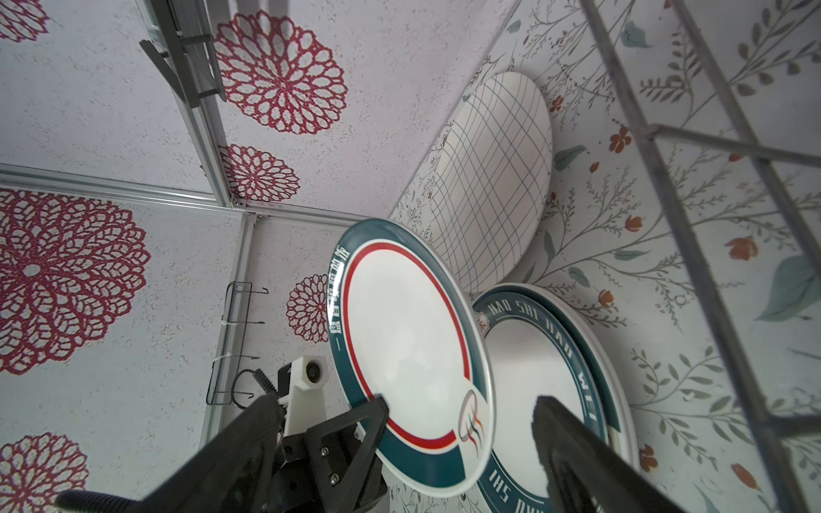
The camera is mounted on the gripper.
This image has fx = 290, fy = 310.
How far do the fingertips need to slide left or right to match up with the dish rack seen at (748, 389)?
177 millimetres right.
lateral offset of the plate seen at (403, 330) from the gripper fingers?
Just about 4 millimetres left.
How much further along its pointing direction must the tool tip go to reach the level of the plate seen at (403, 330)?
It's 104 millimetres.
